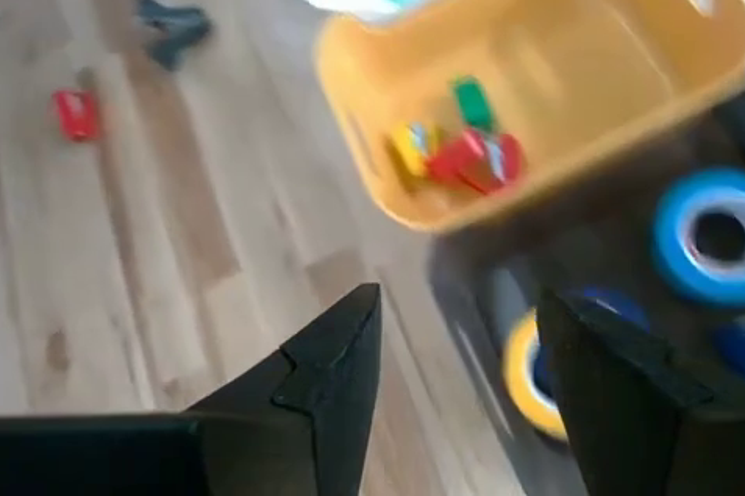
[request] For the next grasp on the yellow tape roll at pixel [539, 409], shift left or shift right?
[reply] right
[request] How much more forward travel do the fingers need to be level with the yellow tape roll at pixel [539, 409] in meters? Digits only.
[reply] 0.094
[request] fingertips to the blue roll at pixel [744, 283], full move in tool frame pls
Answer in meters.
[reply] right 0.140 / down 0.056 / forward 0.111
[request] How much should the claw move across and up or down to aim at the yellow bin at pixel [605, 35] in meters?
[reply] right 0.111 / up 0.049
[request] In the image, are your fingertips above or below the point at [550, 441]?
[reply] above
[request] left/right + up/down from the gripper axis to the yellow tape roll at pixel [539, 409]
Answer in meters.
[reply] right 0.047 / down 0.114
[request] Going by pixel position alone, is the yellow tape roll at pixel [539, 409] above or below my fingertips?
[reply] below
